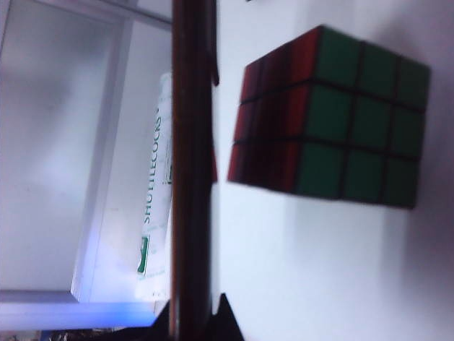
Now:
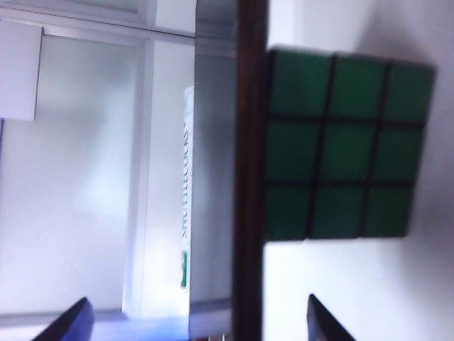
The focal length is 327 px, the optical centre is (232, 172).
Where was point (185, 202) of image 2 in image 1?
[151, 188]
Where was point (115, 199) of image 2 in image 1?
[75, 178]
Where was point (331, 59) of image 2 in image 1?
[361, 44]
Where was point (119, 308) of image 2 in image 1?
[67, 289]
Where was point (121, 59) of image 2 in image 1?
[95, 35]
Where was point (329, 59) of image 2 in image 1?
[359, 43]
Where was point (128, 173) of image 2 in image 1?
[91, 152]
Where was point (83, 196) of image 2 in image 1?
[39, 171]
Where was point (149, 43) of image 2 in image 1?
[128, 23]
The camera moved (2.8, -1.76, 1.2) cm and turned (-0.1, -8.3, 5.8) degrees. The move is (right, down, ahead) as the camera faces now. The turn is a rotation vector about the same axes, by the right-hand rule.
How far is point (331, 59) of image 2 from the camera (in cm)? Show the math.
Match in image 1: (361, 44)
Lens distortion: small
Without the rotation = (361, 44) rotated by (0.1, 8.3, -5.8) degrees = (404, 19)
Parallax in x = 404 - 331 = 73 px
Pixels from centre = 404 - 232 = 172 px
Depth = (focal length * move right - pixels from centre * move ahead) / parallax = (327 * 2.8 - 172 * 1.2) / 73 = (915.6 - 206.4) / 73 = 709.2 / 73 = 9.7 cm
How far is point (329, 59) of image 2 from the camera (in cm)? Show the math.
Match in image 1: (359, 43)
Lens distortion: small
Without the rotation = (359, 43) rotated by (0.1, 8.3, -5.8) degrees = (402, 18)
Parallax in x = 402 - 329 = 73 px
Pixels from centre = 402 - 232 = 170 px
Depth = (focal length * move right - pixels from centre * move ahead) / parallax = (327 * 2.8 - 170 * 1.2) / 73 = (915.6 - 204) / 73 = 711.6 / 73 = 9.7 cm
